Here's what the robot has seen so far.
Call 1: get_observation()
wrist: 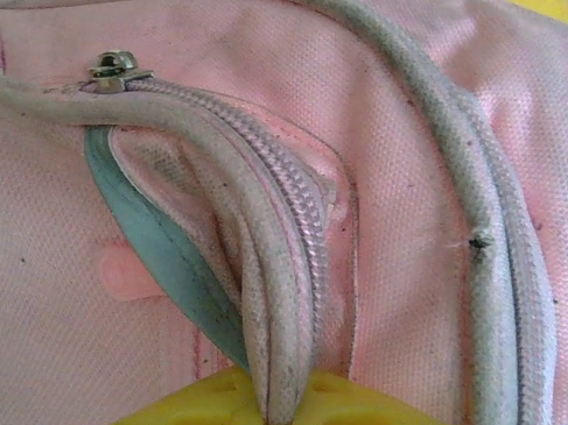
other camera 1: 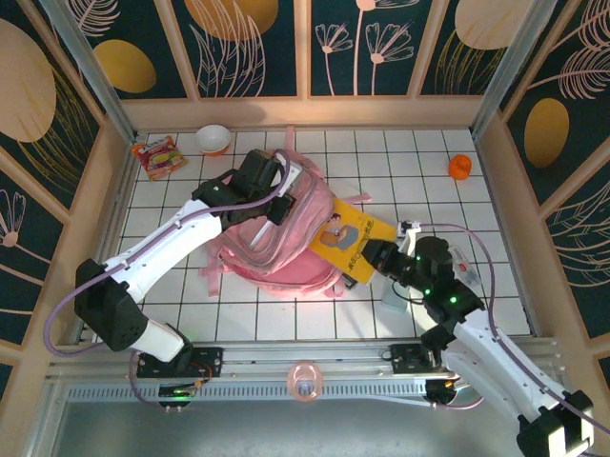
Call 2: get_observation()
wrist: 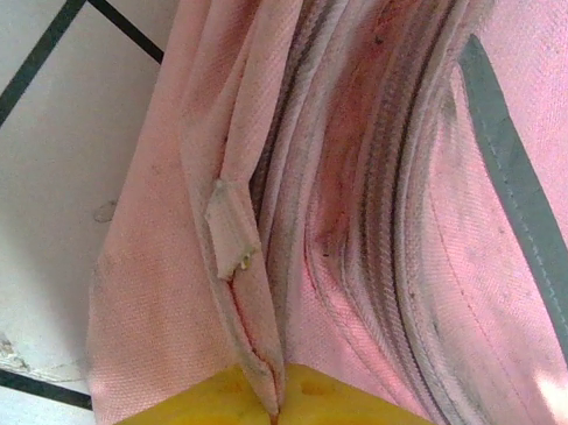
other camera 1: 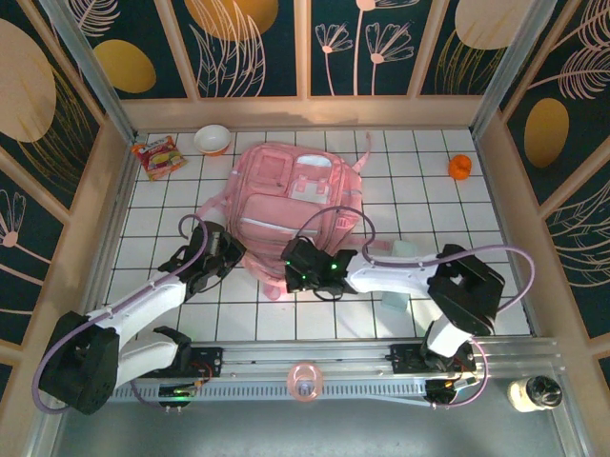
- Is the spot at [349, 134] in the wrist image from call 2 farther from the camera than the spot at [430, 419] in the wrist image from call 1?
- yep
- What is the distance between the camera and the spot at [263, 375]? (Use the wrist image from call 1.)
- approx. 76 mm
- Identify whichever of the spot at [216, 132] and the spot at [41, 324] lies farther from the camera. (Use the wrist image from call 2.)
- the spot at [41, 324]
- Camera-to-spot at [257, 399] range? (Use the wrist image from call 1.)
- approx. 74 mm
